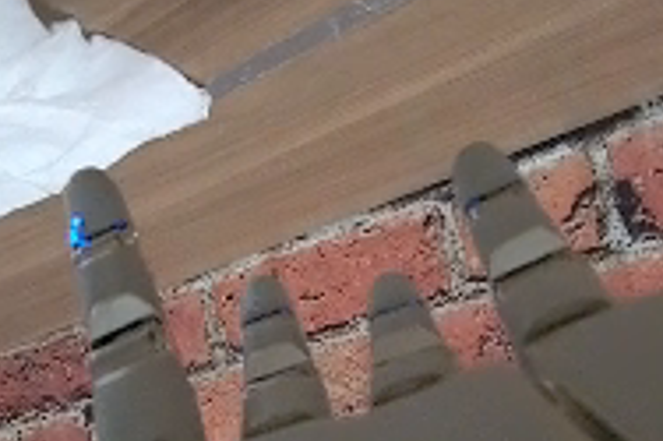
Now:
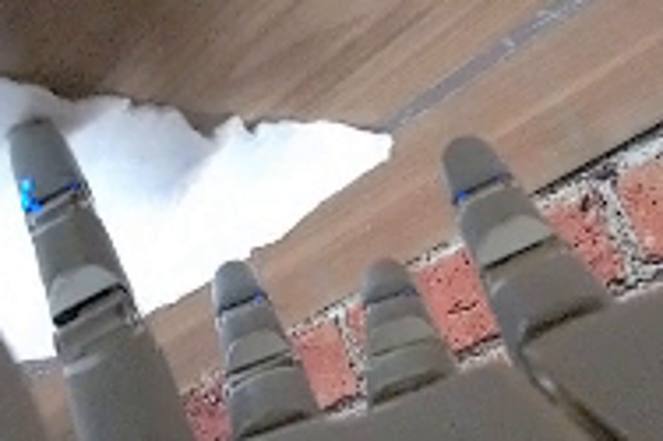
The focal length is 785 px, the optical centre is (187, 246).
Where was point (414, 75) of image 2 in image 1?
[242, 34]
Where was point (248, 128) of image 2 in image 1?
[85, 37]
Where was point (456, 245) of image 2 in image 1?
[317, 239]
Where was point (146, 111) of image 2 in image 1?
out of view
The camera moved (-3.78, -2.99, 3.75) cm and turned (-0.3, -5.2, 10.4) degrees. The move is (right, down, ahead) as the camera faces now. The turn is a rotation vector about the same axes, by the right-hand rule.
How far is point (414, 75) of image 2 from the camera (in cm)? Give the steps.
Same point in image 1: (242, 34)
Lens distortion: small, but non-square pixels can throw off triangulation
Estimated depth ≈ 25.5 cm
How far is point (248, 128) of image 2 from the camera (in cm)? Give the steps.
Same point in image 1: (85, 37)
Lens distortion: small, but non-square pixels can throw off triangulation
Estimated depth ≈ 23.9 cm
